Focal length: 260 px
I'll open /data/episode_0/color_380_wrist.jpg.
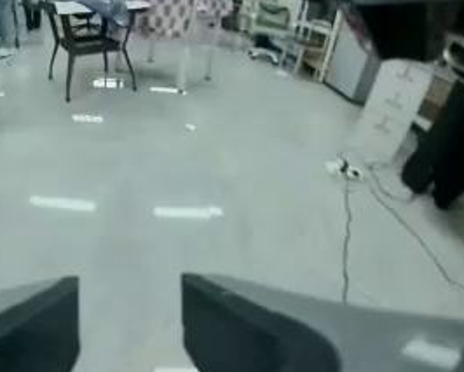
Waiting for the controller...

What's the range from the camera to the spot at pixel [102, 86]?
around 5.9 ft
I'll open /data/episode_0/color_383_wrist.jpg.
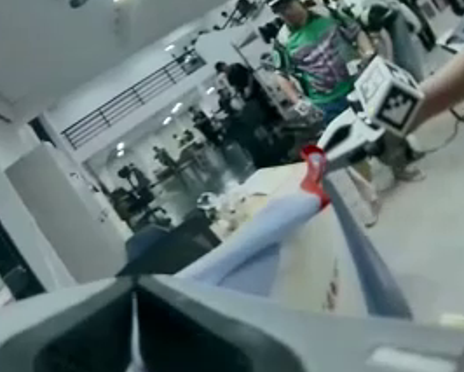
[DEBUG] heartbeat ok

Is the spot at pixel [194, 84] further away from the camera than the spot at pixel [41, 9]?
yes
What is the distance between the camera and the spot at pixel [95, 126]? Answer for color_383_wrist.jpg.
around 11.5 ft
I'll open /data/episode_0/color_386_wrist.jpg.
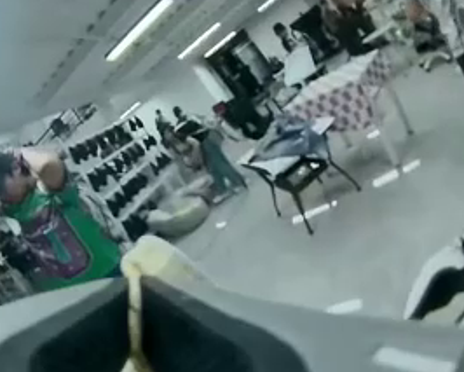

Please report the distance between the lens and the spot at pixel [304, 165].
around 8.1 ft
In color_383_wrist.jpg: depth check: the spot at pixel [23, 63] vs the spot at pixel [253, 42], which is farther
the spot at pixel [253, 42]
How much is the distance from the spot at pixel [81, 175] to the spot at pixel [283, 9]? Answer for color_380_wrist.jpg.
around 12.0 ft
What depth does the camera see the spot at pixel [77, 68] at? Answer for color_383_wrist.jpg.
around 9.0 ft
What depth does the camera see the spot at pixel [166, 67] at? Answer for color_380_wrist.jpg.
around 8.2 ft
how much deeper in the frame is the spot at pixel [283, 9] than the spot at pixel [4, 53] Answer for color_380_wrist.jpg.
around 4.7 ft
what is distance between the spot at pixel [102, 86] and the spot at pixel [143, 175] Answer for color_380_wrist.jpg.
around 3.7 ft
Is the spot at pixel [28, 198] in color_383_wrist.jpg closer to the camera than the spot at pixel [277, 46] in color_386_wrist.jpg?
yes
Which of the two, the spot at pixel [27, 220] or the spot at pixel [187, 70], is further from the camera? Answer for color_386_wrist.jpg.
the spot at pixel [187, 70]
